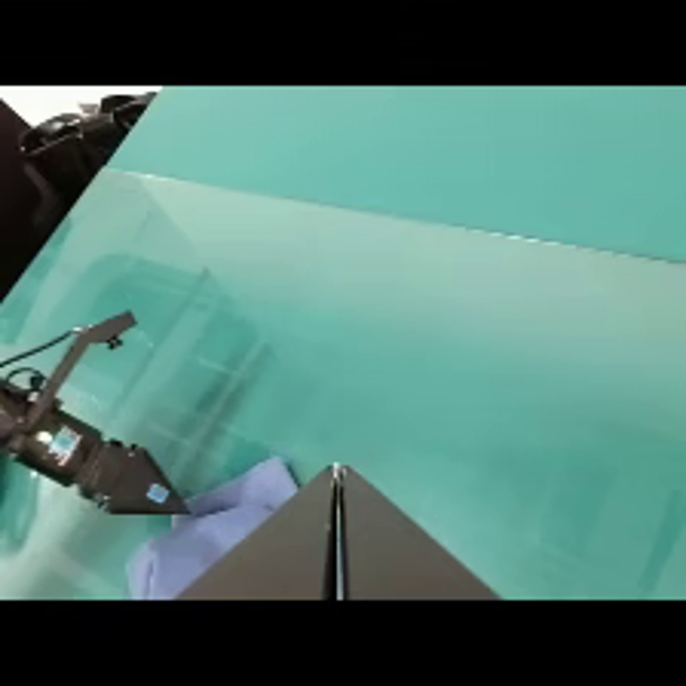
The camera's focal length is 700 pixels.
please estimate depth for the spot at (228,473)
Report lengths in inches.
26.8 inches.
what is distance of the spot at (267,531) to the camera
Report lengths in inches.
5.1 inches.
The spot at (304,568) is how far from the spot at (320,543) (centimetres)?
1.3 centimetres.
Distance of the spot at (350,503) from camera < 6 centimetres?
No.
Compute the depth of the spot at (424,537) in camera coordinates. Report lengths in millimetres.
127 millimetres.
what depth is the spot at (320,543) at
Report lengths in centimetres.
12.8 centimetres.
